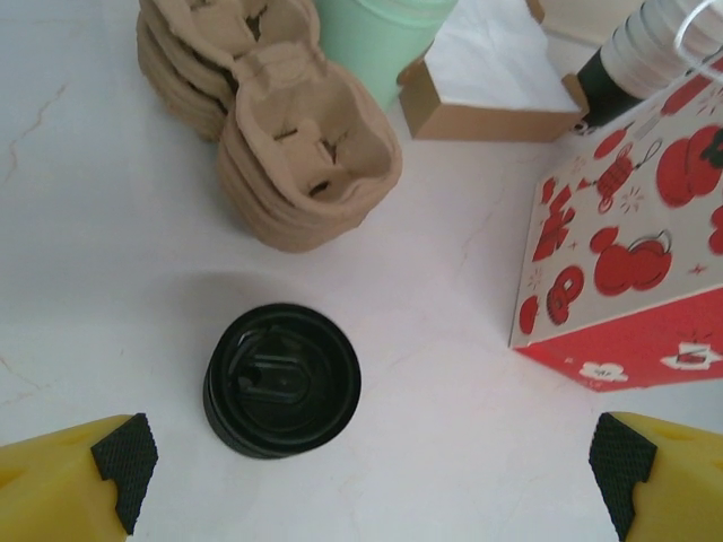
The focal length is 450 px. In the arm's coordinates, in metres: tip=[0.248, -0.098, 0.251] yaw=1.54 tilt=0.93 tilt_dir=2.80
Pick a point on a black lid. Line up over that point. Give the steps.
Black lid: pixel (282, 386)
Going straight down, the gripper lands at: (234, 459)
Offset right in the picture ≈ 0.021 m
Offset up in the picture ≈ 0.042 m
Picture right, in the arm's axes = (cos(yaw), sin(yaw)) = (cos(1.54), sin(1.54)) = (0.031, 1.000)
Picture up, in the arm's axes = (-sin(yaw), cos(yaw)) = (-1.000, 0.031)
Move = offset right × picture right + offset up × picture up = 0.021 × (0.031, 1.000) + 0.042 × (-1.000, 0.031) = (-0.041, 0.022) m
Goal = tip + move = (0.248, -0.098) + (-0.041, 0.022) = (0.207, -0.076) m
Distance to move = √((-0.041)² + 0.022²) = 0.047 m
Already lined up (within 0.02 m)? 0.047 ≥ 0.02, so no
